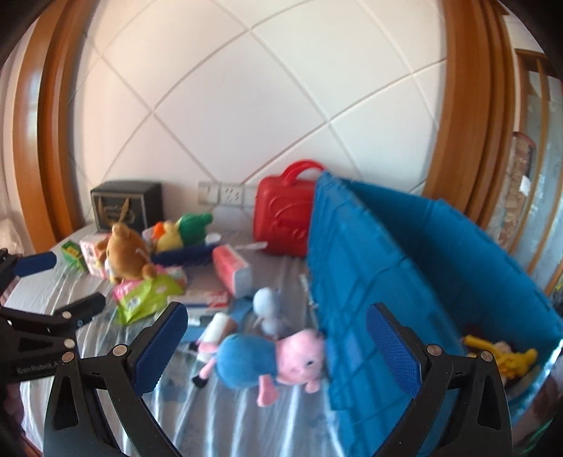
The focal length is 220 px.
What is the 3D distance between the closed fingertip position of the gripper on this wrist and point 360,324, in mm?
138

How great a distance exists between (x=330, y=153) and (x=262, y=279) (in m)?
0.466

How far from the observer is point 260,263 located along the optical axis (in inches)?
25.46

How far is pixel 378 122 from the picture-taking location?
2.031 feet

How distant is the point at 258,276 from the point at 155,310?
288mm

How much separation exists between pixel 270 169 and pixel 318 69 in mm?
386

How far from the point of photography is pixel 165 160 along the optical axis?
64.4 centimetres

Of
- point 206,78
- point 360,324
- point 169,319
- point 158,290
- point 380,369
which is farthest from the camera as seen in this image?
point 206,78

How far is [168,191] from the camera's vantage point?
702mm

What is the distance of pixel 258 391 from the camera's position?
31.8 centimetres

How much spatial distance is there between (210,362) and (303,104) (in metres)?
0.716

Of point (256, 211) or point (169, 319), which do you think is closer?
point (169, 319)

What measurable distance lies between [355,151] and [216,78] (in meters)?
0.525

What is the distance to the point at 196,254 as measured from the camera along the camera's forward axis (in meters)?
0.557

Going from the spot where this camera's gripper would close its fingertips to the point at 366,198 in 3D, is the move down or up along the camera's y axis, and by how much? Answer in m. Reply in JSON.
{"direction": "up", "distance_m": 0.144}

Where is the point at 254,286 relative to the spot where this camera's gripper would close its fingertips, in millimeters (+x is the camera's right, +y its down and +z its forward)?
(-58, 86, 427)

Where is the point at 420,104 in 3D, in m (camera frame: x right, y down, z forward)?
(0.546, -0.511, 0.570)

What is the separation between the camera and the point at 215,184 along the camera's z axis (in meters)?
0.705

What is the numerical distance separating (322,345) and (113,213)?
74.5 cm

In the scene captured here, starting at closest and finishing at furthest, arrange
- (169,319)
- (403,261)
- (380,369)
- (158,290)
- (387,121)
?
(169,319) < (380,369) < (403,261) < (158,290) < (387,121)

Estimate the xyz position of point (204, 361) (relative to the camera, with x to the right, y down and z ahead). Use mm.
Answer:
(-130, 220, 331)

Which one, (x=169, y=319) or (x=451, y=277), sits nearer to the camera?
(x=169, y=319)

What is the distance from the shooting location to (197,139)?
0.624 meters

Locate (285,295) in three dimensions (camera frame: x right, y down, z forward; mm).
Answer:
(23, 143, 539)

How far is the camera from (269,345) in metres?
0.312

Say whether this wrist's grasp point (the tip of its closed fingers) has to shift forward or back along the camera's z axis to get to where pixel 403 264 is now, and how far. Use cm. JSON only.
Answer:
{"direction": "forward", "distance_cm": 5.1}
